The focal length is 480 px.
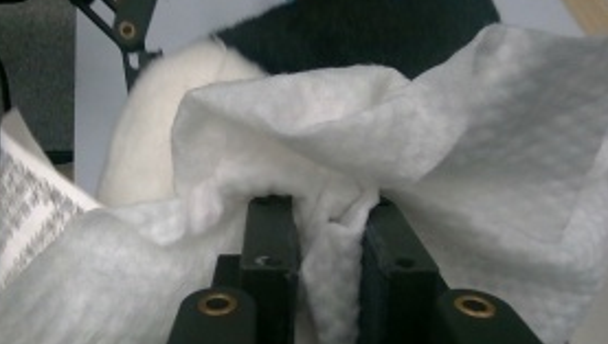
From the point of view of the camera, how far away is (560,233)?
9.0 centimetres

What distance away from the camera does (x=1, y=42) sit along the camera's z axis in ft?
4.216

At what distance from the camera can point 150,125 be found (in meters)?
0.119

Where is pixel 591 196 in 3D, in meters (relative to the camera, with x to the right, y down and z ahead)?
(0.055, 0.005, 0.094)

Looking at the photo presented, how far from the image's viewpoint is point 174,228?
94 mm

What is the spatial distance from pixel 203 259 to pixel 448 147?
5.2cm

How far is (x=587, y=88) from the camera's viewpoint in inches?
3.23

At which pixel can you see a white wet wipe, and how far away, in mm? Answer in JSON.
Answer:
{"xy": [420, 139], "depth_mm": 84}

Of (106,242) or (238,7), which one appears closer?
(106,242)

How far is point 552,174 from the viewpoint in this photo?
0.089 m

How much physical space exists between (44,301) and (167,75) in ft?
0.215

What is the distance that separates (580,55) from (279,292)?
0.197 ft

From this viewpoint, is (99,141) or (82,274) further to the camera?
(99,141)

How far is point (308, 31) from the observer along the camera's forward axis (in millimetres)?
142

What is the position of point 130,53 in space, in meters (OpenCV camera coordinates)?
(-0.059, -0.040, 0.161)

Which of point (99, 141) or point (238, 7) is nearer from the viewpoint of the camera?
point (99, 141)

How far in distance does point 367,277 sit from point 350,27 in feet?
0.276

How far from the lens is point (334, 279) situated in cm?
8.9
